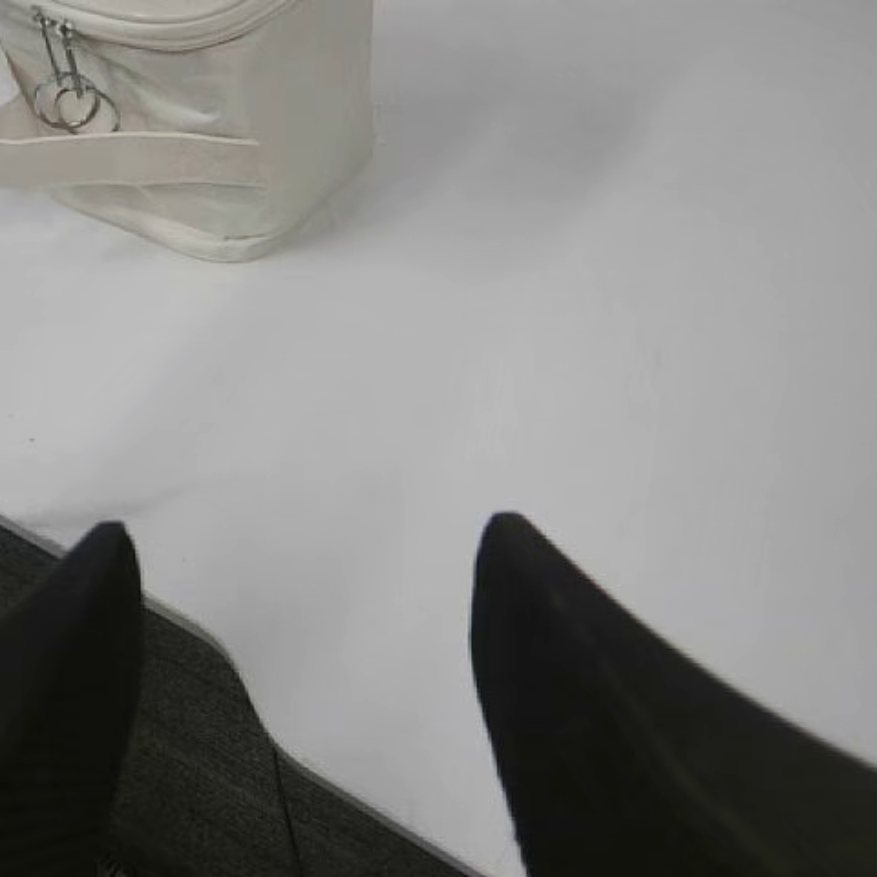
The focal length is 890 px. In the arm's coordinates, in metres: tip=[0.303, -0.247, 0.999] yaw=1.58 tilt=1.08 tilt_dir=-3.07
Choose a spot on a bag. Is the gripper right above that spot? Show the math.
Bag: pixel (194, 123)
Going straight down, the gripper lands at: (367, 868)
Gap right in the image ~ -0.056 m
Gap up in the image ~ 0.270 m
Image right, in the arm's axes = (cos(yaw), sin(yaw)) = (cos(1.58), sin(1.58)) = (-0.009, 1.000)
Image up, in the arm's axes = (-sin(yaw), cos(yaw)) = (-1.000, -0.009)
Move = gap right * image right + gap up * image up = -0.056 * (-0.009, 1.000) + 0.270 * (-1.000, -0.009) = (-0.269, -0.058) m
New position = tip + move = (0.303, -0.247) + (-0.269, -0.058) = (0.034, -0.305) m
Distance to move = sqrt((-0.269)**2 + (-0.058)**2) = 0.275 m
Lined up (within 0.02 m)? 0.275 >= 0.02, so no
